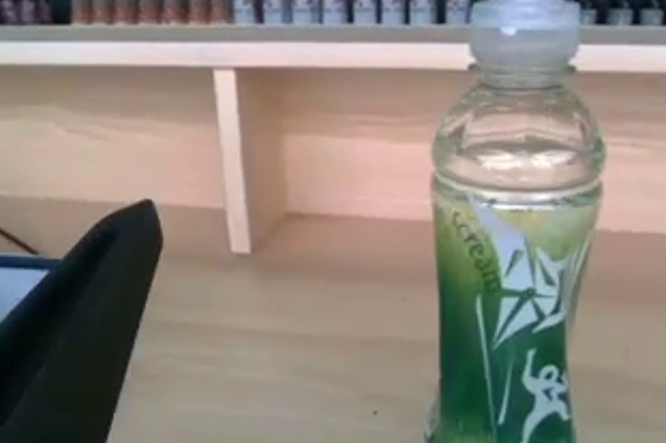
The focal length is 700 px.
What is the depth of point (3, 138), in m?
0.752
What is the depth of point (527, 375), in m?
0.299
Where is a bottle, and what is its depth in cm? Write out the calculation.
Position in the image: (519, 153)
Opposite edges: (435, 240), (587, 244)
Size in pixels = sqrt((587 - 435)**2 + (244 - 240)**2) = 152 px
Real size ~ 5.9 cm
Depth = focal length * real size / size in pixels = 700 * 5.9 / 152 = 27.2 cm
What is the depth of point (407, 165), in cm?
66.4
